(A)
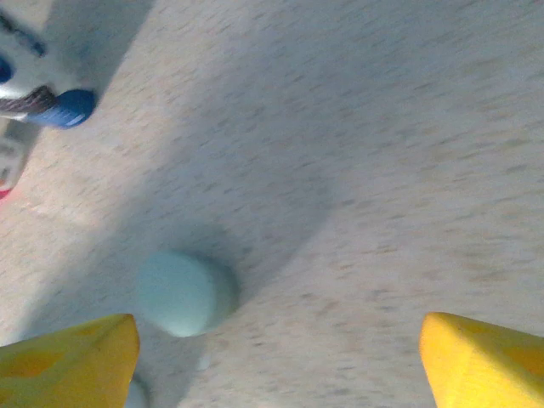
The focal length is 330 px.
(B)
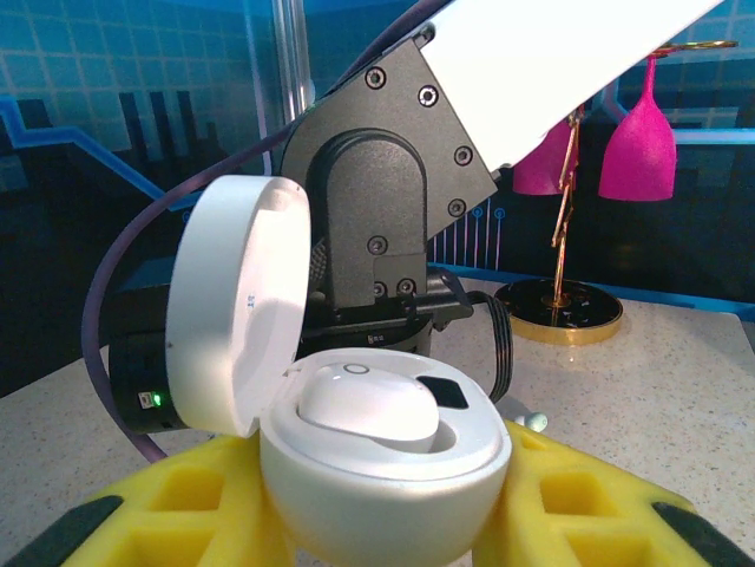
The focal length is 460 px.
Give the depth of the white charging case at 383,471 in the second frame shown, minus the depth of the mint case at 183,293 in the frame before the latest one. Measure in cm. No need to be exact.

-11 cm.

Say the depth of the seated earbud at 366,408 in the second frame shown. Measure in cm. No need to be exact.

8 cm.

